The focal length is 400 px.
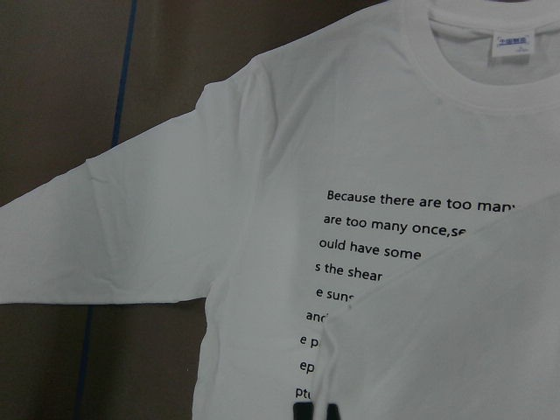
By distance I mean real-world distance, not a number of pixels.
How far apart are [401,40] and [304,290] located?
9.66 inches

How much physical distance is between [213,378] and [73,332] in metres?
0.207

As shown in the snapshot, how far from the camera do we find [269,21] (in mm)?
436

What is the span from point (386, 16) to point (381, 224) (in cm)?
19.6

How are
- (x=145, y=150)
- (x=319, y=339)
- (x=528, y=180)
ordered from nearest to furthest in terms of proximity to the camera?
1. (x=528, y=180)
2. (x=319, y=339)
3. (x=145, y=150)

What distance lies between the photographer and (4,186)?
586 mm

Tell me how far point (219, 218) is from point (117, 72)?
0.255m

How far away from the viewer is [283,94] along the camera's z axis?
1.359 feet

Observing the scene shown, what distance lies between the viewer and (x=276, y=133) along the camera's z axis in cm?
41.2

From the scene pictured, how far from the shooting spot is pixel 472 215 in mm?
326

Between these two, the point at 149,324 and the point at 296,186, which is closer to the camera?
the point at 296,186

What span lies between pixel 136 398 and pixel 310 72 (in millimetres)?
390

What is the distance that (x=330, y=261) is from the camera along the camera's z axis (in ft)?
1.205

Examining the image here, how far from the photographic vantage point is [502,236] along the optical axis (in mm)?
311

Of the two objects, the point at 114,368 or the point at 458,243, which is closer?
the point at 458,243

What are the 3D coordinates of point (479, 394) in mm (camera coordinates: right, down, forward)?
(150, 140, 305)

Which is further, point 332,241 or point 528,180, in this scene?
point 332,241

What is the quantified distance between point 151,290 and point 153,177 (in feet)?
0.427

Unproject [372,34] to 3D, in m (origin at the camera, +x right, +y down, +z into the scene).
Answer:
(0.086, -0.165, 0.382)

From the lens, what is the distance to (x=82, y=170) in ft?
1.714

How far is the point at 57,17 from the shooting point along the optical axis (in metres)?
0.591

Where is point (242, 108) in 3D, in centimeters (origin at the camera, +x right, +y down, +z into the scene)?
(-4.1, -10.8, 43.4)

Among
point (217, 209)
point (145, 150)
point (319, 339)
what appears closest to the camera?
point (319, 339)
